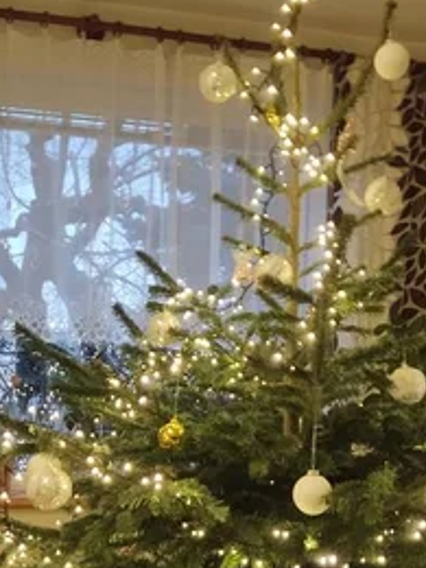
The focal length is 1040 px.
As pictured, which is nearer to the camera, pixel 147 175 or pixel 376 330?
pixel 376 330

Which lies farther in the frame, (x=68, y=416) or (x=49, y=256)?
(x=49, y=256)

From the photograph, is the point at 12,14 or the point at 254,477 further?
the point at 12,14

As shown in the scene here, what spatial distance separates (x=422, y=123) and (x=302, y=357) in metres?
2.07

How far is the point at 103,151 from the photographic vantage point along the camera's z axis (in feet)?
10.9

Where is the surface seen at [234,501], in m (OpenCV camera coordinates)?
(0.04, 0.38, 1.79)

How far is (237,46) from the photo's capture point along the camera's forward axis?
344 cm

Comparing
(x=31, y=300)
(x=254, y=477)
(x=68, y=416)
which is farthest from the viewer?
(x=31, y=300)

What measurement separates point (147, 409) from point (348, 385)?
1.19 ft

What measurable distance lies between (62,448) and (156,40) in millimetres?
1957

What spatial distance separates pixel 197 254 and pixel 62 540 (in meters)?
1.61

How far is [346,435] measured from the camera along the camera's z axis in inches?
71.2

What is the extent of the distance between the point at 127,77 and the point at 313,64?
61 centimetres

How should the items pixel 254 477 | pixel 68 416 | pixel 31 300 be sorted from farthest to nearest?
pixel 31 300, pixel 68 416, pixel 254 477

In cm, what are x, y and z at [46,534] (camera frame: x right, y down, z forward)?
(-31, 46, 188)

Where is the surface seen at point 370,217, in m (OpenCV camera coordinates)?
(0.28, -0.11, 1.85)

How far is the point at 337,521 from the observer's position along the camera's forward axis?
65.2 inches

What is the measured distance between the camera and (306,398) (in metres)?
1.65

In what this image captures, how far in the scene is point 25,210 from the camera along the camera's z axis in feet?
10.7

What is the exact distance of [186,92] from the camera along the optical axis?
3.42 meters

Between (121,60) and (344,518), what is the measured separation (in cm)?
214

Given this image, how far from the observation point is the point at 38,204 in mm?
3275

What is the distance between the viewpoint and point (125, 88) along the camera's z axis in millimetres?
3396
